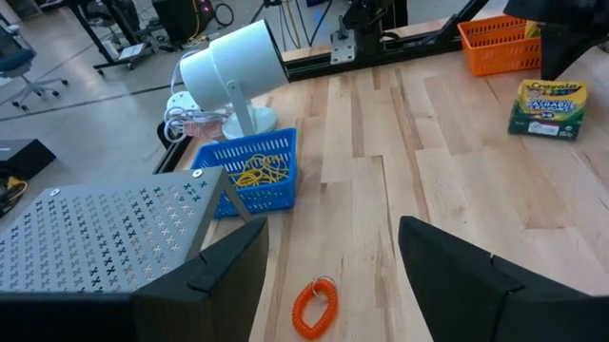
* **depth order pixel (133, 234) vs pixel (218, 82) - farther:** pixel (218, 82)
* **depth order pixel (445, 305) vs pixel (518, 246) - farther:** pixel (518, 246)
* **depth order pixel (539, 78) vs pixel (327, 271) - farther:** pixel (539, 78)
* **camera range to pixel (402, 165):** 41.8 centimetres
* **real distance pixel (518, 246) to pixel (445, 305):** 28.4 centimetres
